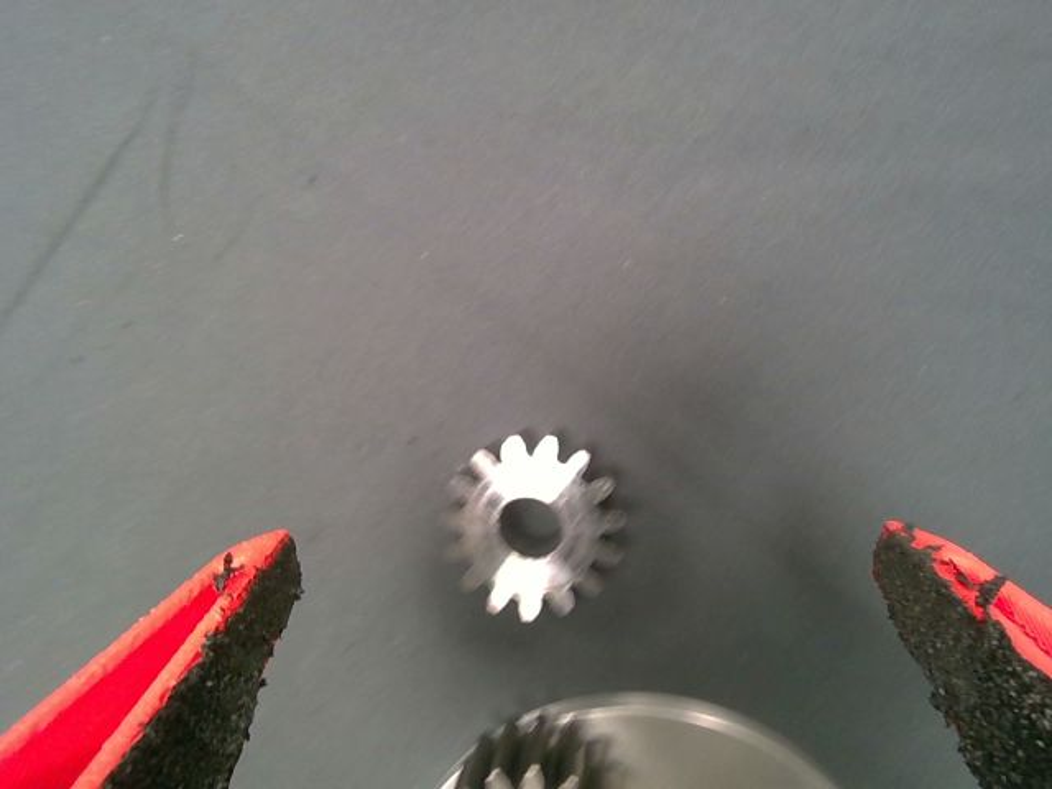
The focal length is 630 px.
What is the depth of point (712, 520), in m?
0.160
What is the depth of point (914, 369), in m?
0.159
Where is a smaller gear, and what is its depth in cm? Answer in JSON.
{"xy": [528, 576], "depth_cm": 14.7}
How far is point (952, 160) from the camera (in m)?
0.159
